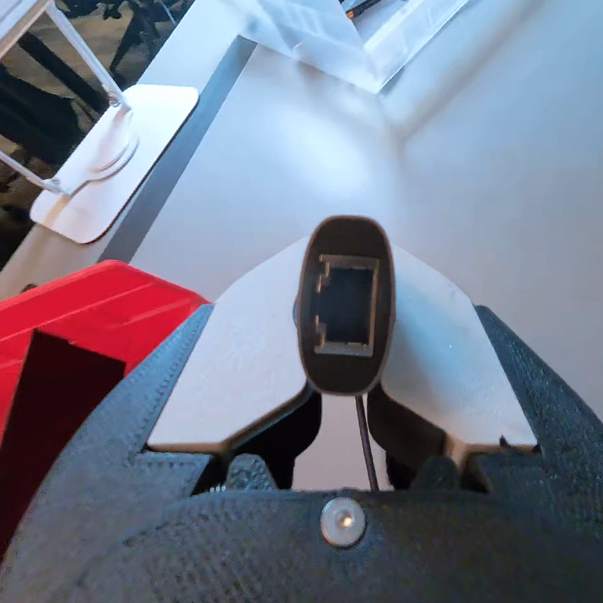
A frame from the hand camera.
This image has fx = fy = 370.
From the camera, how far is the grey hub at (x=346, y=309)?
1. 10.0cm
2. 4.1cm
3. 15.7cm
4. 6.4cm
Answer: 4.
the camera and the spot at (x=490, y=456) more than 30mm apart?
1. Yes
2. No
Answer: 1.
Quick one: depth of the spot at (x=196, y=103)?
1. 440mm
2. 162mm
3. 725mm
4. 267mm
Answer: 1.
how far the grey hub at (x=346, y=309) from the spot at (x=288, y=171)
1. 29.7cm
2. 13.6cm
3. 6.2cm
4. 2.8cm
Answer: 1.
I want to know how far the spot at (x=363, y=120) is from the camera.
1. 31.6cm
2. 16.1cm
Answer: 1.
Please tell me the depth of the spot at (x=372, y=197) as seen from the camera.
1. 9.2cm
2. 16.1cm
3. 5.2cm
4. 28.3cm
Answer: 4.
